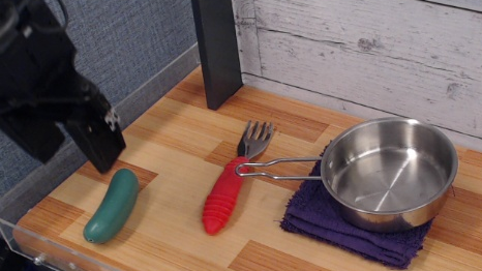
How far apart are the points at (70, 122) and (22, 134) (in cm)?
6.2
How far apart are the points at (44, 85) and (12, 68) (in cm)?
2.4
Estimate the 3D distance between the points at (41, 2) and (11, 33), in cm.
2.8
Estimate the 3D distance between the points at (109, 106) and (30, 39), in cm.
5.6
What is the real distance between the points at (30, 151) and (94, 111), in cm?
8.4
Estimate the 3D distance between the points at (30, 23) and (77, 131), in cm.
6.4
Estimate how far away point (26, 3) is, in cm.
35.0
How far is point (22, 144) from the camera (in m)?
0.415
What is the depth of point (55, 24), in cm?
37.0
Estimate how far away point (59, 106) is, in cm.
38.6
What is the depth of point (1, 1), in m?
0.347
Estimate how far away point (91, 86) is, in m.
0.361
